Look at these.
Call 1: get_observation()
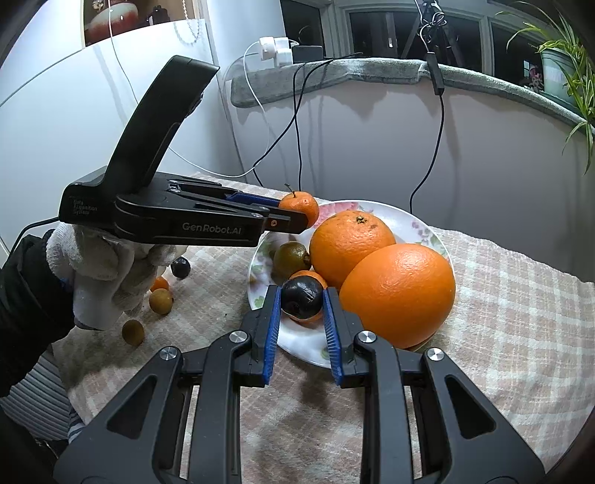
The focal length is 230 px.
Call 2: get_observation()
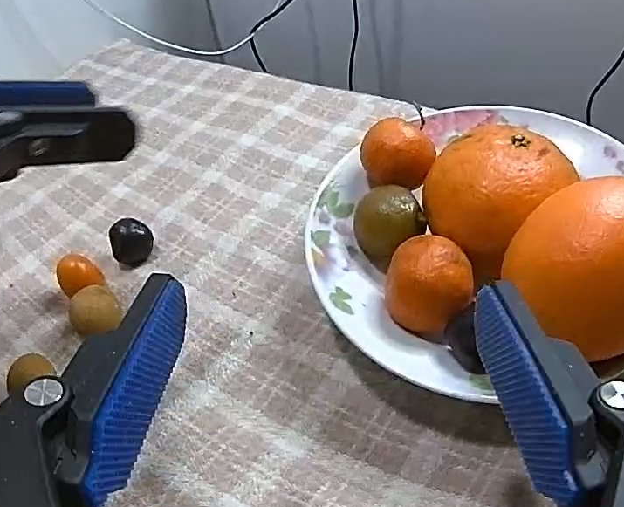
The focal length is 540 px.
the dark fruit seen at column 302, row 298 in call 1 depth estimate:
113 millimeters
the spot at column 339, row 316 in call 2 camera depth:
207 millimeters
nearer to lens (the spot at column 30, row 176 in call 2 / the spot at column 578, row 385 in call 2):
the spot at column 578, row 385 in call 2
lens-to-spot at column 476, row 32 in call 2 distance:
446 millimeters
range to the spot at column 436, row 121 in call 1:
281 millimeters
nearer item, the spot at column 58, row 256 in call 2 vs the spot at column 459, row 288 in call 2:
the spot at column 459, row 288 in call 2
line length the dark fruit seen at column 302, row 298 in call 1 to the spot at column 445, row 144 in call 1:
348 millimeters
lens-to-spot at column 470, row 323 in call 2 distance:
192 millimeters
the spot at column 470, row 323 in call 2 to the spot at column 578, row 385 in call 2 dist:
111 millimeters
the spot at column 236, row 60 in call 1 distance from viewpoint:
451 millimeters
